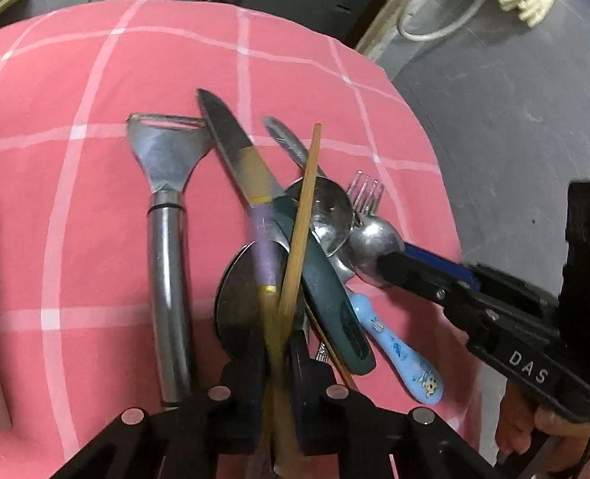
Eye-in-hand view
Between pixel [338, 267] and pixel [112, 173], the one that comes first in depth is pixel [112, 173].
The picture puts pixel [183, 140] at a depth of 138 mm.
A straight line from pixel [271, 27] to pixel [497, 129] would be 558 mm long.
The camera is separated from pixel [265, 236] by 129 mm.
